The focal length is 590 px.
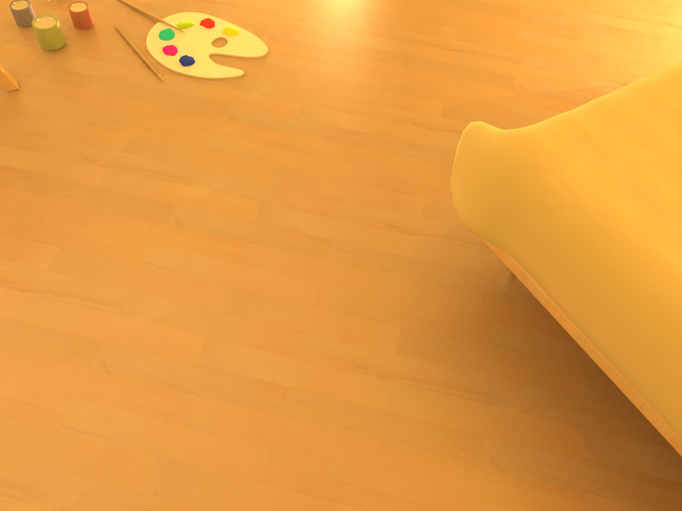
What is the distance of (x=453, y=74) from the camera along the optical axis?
1.83m

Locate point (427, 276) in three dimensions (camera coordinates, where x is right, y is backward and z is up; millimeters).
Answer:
(204, -1383, -49)

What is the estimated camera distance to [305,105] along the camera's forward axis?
1.70 meters

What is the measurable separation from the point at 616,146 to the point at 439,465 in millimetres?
674

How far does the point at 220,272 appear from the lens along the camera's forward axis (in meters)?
1.35

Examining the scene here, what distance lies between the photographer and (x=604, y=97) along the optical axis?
116cm

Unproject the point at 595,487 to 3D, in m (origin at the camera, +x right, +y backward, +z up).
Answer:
(0.48, -1.13, -0.44)

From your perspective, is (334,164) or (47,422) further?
(334,164)

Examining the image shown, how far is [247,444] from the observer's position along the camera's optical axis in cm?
113

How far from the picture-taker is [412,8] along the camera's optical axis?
2.03 metres

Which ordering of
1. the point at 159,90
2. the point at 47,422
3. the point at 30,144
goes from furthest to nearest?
the point at 159,90, the point at 30,144, the point at 47,422

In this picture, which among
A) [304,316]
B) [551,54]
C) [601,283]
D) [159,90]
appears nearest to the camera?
[601,283]

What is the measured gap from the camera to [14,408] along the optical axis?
1136 millimetres

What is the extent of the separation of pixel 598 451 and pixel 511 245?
461 millimetres

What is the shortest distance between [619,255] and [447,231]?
0.57 metres

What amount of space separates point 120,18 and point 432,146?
108cm

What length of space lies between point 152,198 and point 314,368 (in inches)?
23.8

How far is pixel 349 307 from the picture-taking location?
132 cm

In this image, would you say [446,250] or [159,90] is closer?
[446,250]

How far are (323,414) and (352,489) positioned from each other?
0.50 feet

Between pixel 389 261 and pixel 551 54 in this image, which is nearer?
pixel 389 261

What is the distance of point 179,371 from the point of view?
1204 mm

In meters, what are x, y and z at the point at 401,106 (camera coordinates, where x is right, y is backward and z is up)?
(0.18, -1.73, 0.44)
